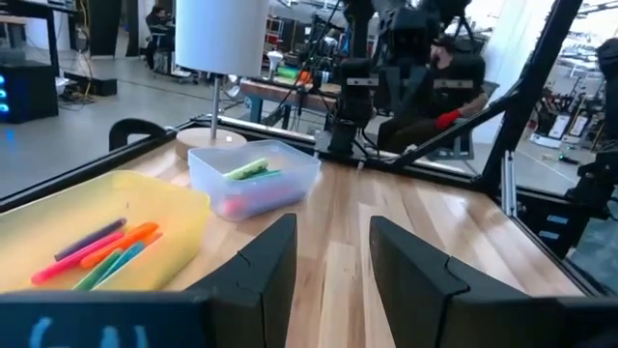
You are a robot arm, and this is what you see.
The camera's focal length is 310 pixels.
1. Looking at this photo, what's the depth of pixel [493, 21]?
Approximately 354.8 centimeters
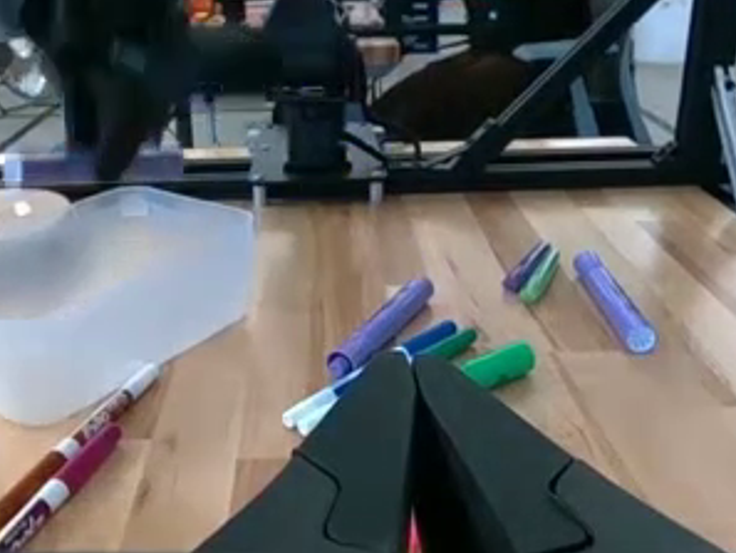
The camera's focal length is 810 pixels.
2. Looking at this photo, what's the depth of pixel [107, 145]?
Approximately 42.2 centimeters
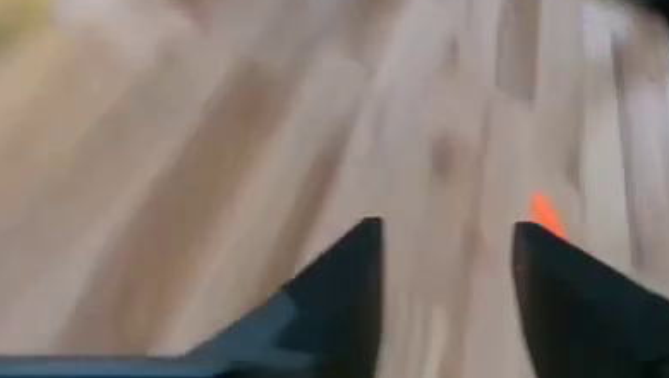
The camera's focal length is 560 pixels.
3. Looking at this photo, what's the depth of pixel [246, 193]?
Approximately 31.7 centimeters
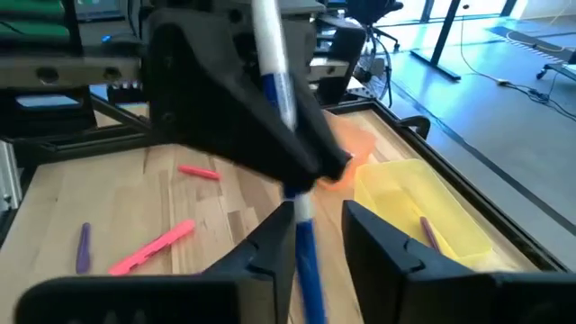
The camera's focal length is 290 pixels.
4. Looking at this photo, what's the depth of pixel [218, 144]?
Approximately 11.4 centimeters
